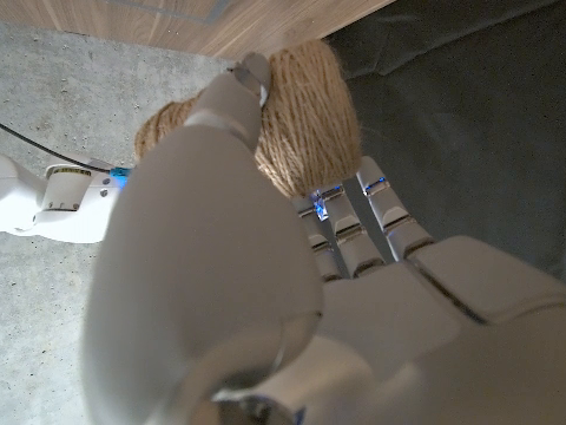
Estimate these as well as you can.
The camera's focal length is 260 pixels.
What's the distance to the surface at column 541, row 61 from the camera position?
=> approximately 30.3 centimeters
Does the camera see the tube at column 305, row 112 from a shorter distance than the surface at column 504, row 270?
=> no
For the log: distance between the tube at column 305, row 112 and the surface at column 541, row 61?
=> approximately 37.9 centimeters
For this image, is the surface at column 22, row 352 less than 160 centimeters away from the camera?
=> yes
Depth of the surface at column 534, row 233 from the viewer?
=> approximately 32.3 centimeters
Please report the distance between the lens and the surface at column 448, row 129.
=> approximately 40.9 centimeters
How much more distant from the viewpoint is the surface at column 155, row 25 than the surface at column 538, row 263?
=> approximately 26.2 centimeters
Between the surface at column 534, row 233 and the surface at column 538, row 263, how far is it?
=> approximately 3.7 centimeters
